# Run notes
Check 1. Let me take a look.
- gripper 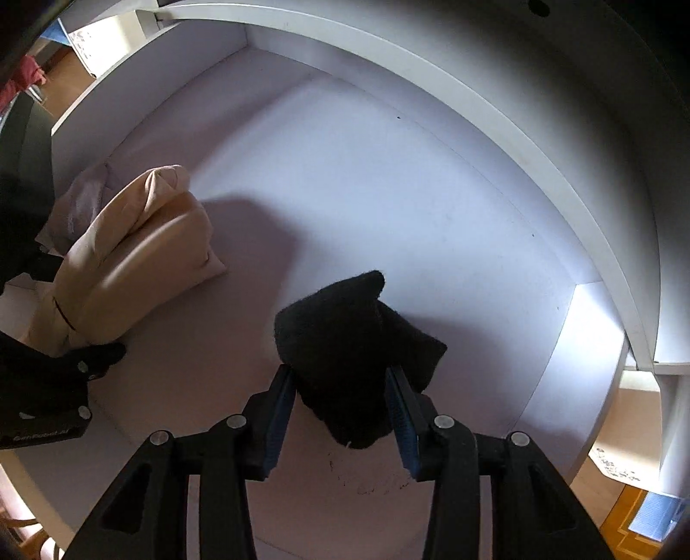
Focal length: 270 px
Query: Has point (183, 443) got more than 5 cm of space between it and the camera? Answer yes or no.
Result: Yes.
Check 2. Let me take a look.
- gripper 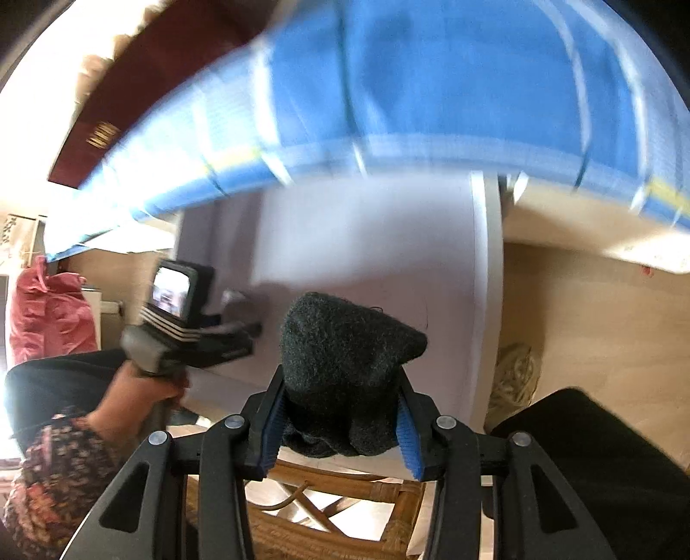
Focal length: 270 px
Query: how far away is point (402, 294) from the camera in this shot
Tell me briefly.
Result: The camera is 29.4 cm from point (402, 294).
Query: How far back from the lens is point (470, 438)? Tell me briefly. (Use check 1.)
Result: Estimated at 6.3 cm.
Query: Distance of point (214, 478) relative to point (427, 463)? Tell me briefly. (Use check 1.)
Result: I get 5.6 cm.
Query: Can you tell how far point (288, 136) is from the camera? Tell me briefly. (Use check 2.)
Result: It's 8.9 cm away.
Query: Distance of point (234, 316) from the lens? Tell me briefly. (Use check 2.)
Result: 35.3 cm from the camera.
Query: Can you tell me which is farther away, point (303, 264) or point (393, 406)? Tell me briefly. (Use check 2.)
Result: Point (303, 264) is farther.
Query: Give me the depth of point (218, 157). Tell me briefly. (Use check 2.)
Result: I'd estimate 10.6 cm.
